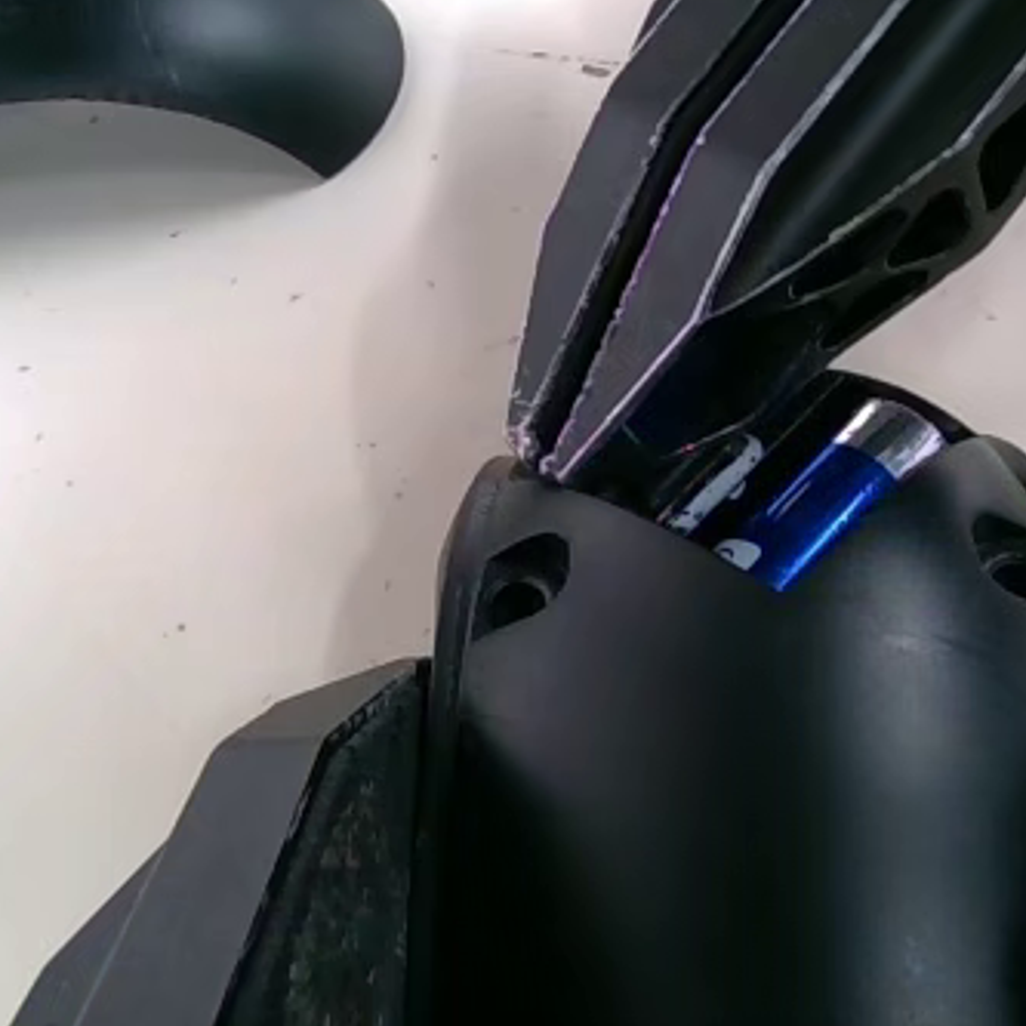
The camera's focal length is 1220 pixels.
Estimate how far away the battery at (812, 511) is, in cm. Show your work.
Actual size ~ 1.8 cm
Edges: (750, 572), (915, 414)
Apparent size = sqrt((915 - 750)**2 + (572 - 414)**2) = 228 px
Depth = focal length * actual size / apparent size = 1220 * 1.8 / 228 = 9.6 cm
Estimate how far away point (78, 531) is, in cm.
13.2
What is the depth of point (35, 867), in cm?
11.1
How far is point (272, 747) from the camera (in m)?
0.075
